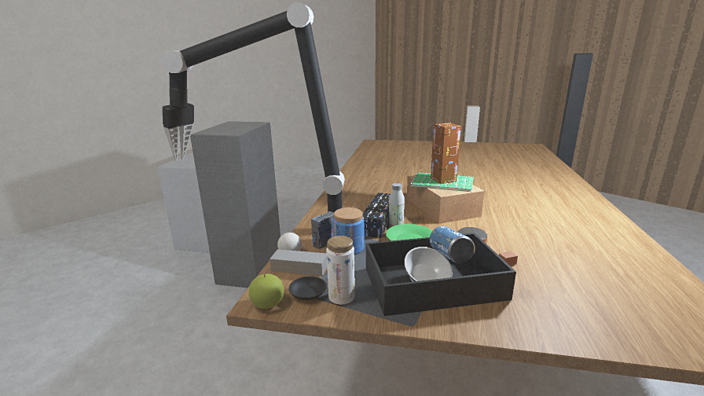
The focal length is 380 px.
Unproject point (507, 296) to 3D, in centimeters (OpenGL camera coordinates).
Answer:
(35.4, -22.4, -87.2)

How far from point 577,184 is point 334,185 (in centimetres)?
110.8

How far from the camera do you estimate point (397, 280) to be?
0.95 meters

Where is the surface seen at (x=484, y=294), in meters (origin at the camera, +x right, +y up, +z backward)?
(0.296, -0.215, -0.858)

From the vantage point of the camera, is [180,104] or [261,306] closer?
[261,306]

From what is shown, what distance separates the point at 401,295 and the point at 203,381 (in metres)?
1.09

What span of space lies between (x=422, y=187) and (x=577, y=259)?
20.04 inches

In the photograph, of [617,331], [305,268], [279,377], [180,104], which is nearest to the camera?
[617,331]

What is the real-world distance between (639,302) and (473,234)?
15.23 inches

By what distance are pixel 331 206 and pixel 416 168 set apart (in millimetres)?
801

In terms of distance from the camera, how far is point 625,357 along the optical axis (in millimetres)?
711

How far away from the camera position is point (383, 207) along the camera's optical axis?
4.109 feet

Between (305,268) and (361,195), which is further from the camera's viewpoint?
(361,195)

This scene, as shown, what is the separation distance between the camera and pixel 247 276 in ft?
6.77

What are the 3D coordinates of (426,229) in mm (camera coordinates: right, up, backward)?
(230, -99, -1191)

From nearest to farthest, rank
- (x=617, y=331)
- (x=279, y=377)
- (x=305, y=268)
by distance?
1. (x=617, y=331)
2. (x=305, y=268)
3. (x=279, y=377)

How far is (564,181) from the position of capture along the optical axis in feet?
5.44

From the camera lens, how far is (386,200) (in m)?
1.30

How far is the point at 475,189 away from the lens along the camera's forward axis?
4.254 feet

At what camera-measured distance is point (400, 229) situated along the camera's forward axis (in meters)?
1.21

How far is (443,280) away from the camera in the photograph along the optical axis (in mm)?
826

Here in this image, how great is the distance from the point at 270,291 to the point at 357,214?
13.62 inches
